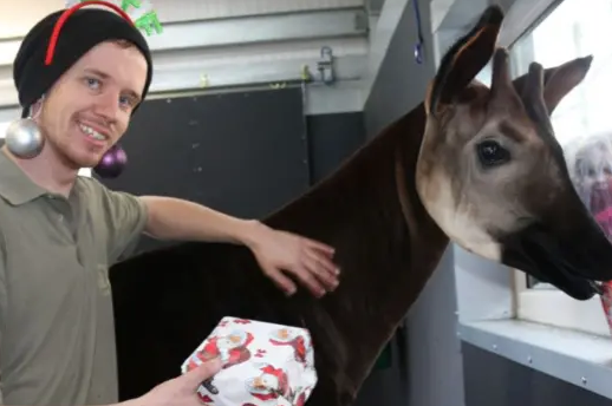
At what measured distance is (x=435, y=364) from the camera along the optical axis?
7.15 ft

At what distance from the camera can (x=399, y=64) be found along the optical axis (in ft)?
8.04

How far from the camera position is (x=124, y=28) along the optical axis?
112 centimetres

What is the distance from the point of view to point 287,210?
4.43ft

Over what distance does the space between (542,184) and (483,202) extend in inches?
4.1

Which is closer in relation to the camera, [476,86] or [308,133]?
[476,86]

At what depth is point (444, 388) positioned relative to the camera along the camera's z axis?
6.72 feet

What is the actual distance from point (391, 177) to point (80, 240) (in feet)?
1.78

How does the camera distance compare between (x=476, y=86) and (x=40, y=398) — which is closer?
(x=40, y=398)

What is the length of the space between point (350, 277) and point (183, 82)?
238 cm

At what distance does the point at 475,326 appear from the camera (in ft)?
5.63

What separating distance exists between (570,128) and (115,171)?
1916 millimetres

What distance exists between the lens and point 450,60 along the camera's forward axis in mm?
1128

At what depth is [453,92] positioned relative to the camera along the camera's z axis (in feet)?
3.95

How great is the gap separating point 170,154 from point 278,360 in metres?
2.60

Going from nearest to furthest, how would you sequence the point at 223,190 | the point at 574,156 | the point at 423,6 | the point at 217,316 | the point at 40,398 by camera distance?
1. the point at 40,398
2. the point at 217,316
3. the point at 574,156
4. the point at 423,6
5. the point at 223,190

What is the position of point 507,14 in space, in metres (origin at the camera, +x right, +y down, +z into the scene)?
(0.46, -0.43, 1.68)

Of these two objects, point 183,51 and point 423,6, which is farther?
point 183,51

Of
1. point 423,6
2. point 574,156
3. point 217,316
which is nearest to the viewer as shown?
point 217,316

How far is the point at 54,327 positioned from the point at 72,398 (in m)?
0.10

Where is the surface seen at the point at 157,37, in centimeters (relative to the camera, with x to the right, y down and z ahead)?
(-69, -78, 342)

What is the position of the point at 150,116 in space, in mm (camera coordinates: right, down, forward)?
(-714, -399, 3366)

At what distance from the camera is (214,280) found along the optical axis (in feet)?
4.16
